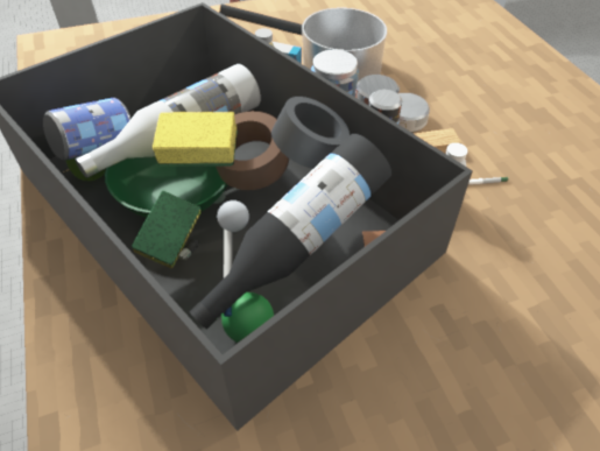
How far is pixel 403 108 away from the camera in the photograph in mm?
988

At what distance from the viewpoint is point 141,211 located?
77.8 centimetres

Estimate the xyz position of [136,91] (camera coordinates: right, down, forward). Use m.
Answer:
(-0.297, -0.244, 0.983)

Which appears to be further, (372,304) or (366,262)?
(372,304)

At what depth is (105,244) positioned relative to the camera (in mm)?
654

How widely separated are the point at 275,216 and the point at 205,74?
1.757 feet

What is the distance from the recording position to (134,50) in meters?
0.932

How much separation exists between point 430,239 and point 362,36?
605 mm

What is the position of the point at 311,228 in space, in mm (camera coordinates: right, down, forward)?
(14, 4, 640)

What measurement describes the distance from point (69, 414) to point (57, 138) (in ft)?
1.284

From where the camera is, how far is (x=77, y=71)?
885mm

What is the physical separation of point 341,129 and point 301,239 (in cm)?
21.2

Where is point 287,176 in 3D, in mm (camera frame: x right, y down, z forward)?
(-22, -84, 915)

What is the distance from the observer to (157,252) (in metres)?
0.720

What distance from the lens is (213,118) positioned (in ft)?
2.506

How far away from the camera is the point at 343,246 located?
0.813 m

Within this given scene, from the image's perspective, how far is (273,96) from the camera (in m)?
0.944

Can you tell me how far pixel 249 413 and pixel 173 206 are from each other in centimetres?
29.2

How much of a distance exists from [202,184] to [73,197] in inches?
10.58
